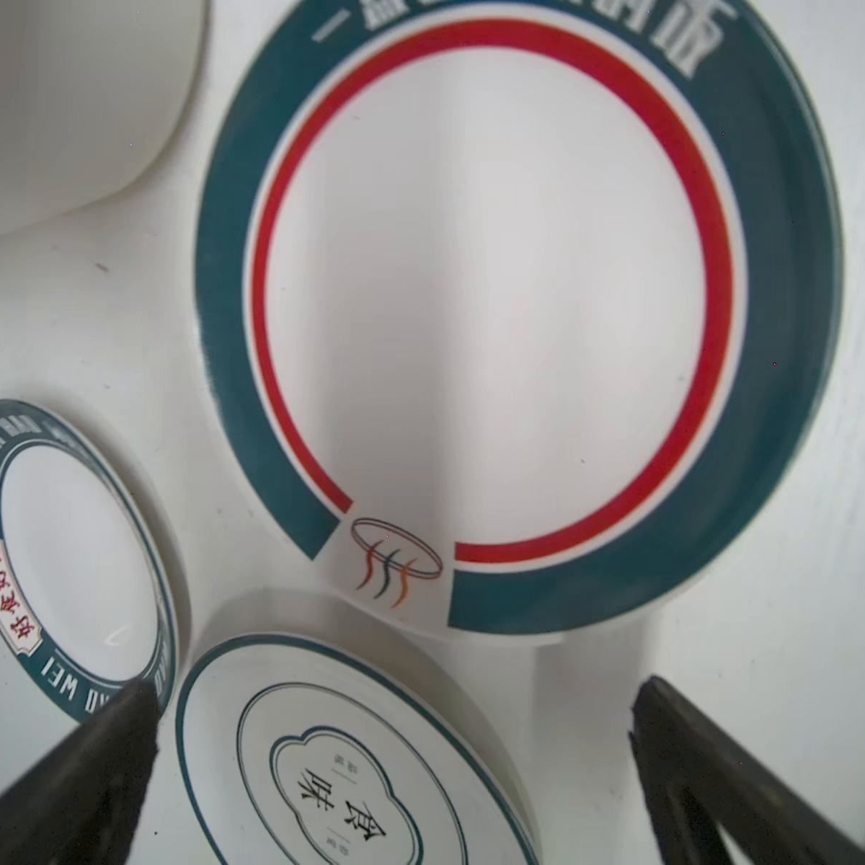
Straight-line range from the fingertips to the lettered plate at <518, 268>: 106 mm.
